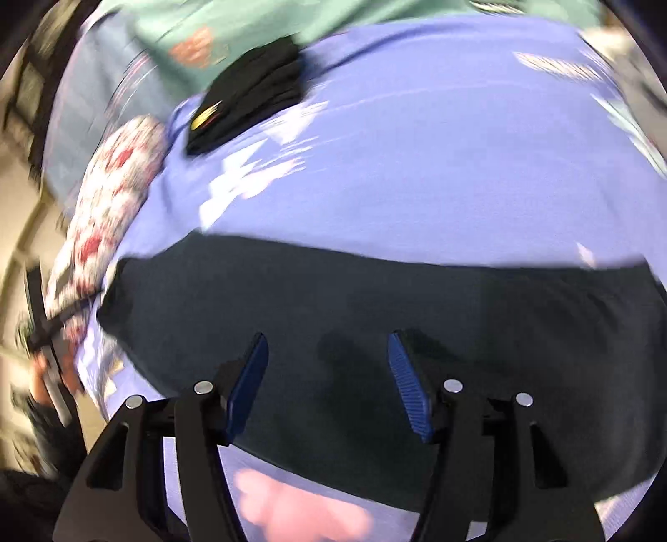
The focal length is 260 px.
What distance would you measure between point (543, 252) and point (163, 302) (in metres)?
0.370

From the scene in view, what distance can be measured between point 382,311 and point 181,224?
0.382 meters

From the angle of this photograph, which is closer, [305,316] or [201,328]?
[305,316]

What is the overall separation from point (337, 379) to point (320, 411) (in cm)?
2.3

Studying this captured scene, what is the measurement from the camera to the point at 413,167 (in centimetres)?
21.3

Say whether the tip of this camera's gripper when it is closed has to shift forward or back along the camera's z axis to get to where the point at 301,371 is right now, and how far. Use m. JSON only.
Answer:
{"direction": "forward", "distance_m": 0.027}

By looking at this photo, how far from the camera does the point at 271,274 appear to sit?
0.710 feet

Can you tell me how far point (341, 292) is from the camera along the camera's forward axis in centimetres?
17.9

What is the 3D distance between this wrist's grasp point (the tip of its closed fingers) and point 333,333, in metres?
0.034

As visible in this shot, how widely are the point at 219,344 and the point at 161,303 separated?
132 mm

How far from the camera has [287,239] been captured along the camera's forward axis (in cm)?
24.4

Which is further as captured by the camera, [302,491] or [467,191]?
[467,191]

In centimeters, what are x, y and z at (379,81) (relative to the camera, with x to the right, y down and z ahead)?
(7.0, -27.8, 29.1)

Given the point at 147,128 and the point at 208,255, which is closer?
the point at 208,255

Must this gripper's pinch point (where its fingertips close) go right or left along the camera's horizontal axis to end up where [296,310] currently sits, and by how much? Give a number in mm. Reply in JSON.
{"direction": "left", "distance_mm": 26}

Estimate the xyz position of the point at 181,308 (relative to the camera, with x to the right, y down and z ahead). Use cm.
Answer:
(-15.7, 3.8, 23.6)

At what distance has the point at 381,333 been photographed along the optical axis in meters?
0.150

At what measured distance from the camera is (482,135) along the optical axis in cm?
19.2

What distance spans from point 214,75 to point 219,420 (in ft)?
2.675

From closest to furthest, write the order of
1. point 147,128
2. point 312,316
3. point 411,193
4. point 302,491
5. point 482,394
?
point 482,394 < point 302,491 < point 312,316 < point 411,193 < point 147,128

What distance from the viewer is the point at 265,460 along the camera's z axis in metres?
0.131

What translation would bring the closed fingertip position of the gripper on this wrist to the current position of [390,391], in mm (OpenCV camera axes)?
(32, 30, 0)

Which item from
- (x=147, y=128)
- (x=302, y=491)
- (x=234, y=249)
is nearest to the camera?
(x=302, y=491)

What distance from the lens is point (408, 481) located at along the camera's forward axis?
9.6 centimetres

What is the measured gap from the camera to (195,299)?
0.765 ft

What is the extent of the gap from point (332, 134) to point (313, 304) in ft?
0.734

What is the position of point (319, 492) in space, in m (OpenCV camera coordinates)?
(-0.006, 0.129, 0.110)
